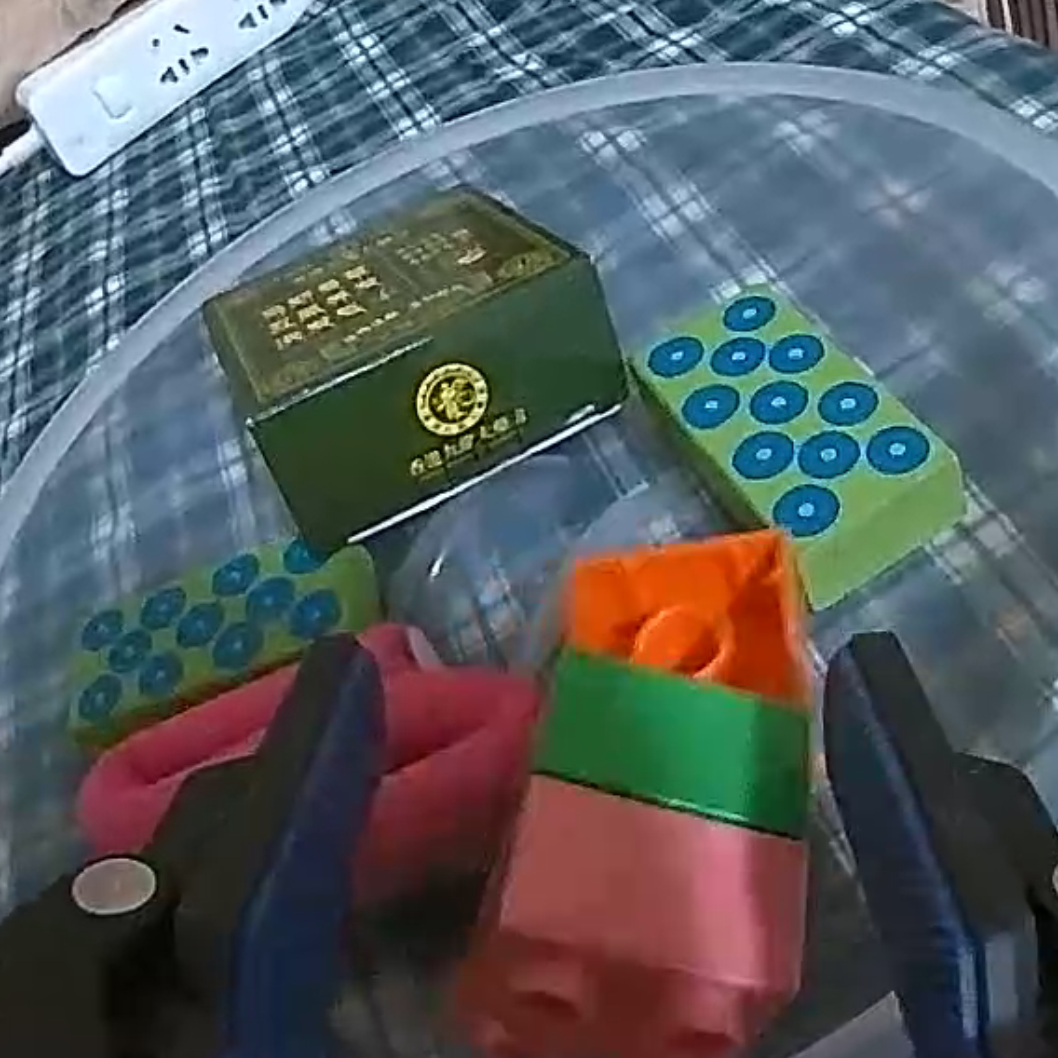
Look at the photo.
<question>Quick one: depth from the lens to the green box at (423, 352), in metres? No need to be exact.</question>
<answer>0.19 m</answer>
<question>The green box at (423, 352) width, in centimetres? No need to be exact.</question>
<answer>6 cm</answer>
